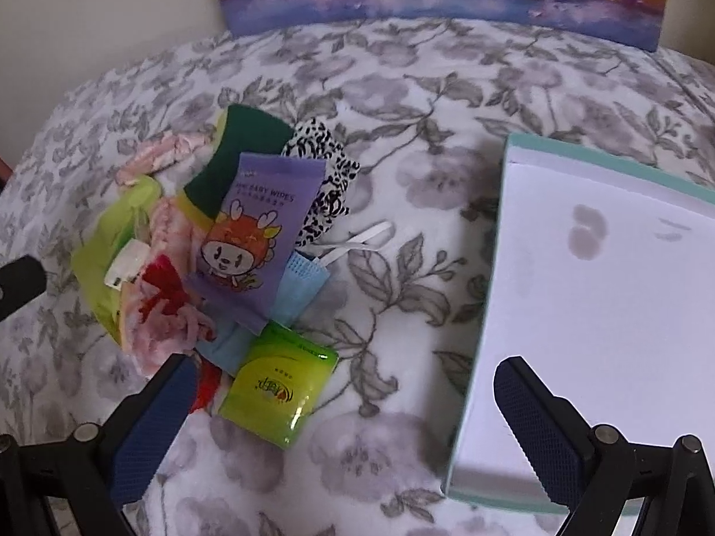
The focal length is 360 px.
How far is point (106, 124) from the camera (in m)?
0.417
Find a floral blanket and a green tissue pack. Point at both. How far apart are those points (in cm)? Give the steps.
Floral blanket: pixel (395, 106), depth ≈ 28.8 cm
Green tissue pack: pixel (279, 384), depth ≈ 18.4 cm
Difference in the image plane ≈ 21.4 cm
Depth difference = 28.8 - 18.4 = 10.4 cm
Straight-line distance = √(difference in the image plane² + depth difference²) = √(21.4² + 10.4²) = 23.8 cm
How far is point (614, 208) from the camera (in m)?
0.207
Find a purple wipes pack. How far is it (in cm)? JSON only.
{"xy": [250, 239], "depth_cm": 19.0}
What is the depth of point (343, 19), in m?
0.384
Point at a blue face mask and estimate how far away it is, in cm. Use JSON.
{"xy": [302, 279], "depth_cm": 21.4}
